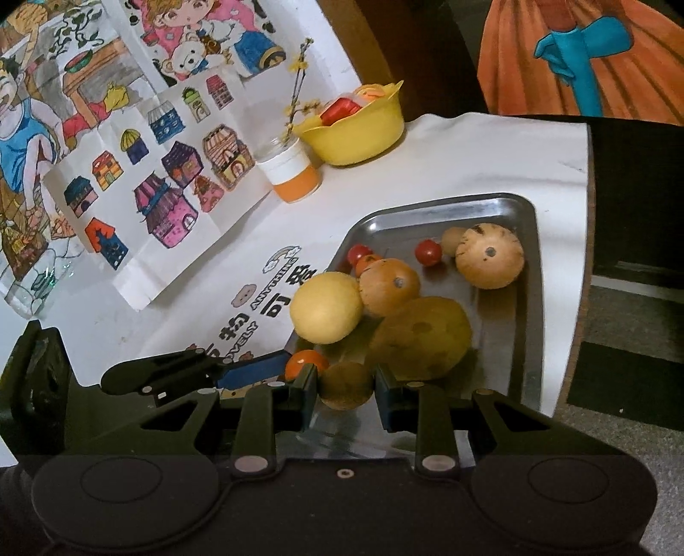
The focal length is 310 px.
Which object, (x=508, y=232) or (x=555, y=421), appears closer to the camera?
(x=555, y=421)

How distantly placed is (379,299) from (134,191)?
379 mm

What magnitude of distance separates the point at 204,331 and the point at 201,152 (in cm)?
27.7

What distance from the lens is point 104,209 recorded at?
344 mm

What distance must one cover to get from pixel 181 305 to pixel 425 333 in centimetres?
41.0

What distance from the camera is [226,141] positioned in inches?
18.11

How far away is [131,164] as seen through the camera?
35.0cm

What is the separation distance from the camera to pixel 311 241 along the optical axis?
412 mm

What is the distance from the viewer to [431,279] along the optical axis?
0.267m

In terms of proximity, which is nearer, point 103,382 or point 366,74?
point 103,382

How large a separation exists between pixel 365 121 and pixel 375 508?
19.63 inches

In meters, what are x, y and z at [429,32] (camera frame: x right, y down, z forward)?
(0.202, -0.626, 0.550)

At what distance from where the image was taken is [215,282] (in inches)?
18.00

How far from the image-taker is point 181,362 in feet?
0.674

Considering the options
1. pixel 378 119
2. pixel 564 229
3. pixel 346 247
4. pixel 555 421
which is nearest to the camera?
pixel 555 421

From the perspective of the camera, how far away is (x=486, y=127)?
43.6 centimetres

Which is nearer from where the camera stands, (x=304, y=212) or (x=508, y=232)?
(x=508, y=232)

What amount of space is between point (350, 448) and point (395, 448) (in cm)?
3.2

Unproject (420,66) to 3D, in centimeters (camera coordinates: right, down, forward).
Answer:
(17.0, -51.5, 57.4)

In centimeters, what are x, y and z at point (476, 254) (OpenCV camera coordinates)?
(9.3, -2.9, 21.1)

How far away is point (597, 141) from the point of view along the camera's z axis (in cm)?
52.2

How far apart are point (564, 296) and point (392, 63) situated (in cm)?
56.2

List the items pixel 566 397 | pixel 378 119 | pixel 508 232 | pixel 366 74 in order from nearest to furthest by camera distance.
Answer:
pixel 566 397
pixel 508 232
pixel 378 119
pixel 366 74
